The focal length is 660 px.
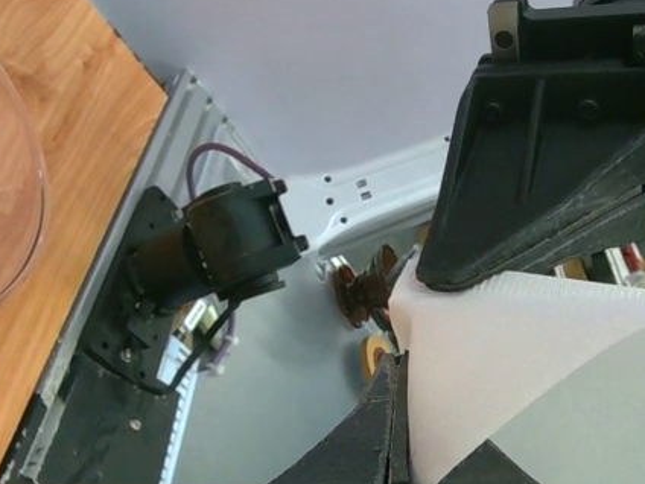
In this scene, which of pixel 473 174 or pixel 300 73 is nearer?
pixel 473 174

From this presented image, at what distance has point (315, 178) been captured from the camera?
0.528 metres

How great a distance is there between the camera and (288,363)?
75.7 centimetres

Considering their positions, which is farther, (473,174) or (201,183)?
(201,183)

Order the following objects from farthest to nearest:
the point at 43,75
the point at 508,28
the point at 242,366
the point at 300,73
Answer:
the point at 300,73
the point at 242,366
the point at 43,75
the point at 508,28

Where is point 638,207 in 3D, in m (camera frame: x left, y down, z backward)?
(-0.092, -0.010, -0.182)

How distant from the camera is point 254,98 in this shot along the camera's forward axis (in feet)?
2.731

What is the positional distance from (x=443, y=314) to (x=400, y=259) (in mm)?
799

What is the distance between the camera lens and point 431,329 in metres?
0.142

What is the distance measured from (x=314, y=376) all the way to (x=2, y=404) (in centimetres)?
41.6

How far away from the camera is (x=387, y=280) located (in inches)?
36.10

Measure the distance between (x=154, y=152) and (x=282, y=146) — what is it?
8.93 inches

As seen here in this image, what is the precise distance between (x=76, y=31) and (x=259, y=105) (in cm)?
24.2

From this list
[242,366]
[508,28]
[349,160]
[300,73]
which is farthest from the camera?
[349,160]

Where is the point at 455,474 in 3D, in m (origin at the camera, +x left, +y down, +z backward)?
(-0.016, 0.028, -0.077)

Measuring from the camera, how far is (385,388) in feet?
0.378

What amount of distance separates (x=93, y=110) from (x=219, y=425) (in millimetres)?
305

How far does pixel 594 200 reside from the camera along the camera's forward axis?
0.175m

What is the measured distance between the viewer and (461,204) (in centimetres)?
18.0

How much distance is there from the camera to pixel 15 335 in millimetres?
463

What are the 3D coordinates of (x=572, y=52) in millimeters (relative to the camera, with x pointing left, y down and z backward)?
(-81, -62, -208)

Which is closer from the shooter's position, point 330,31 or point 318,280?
point 330,31
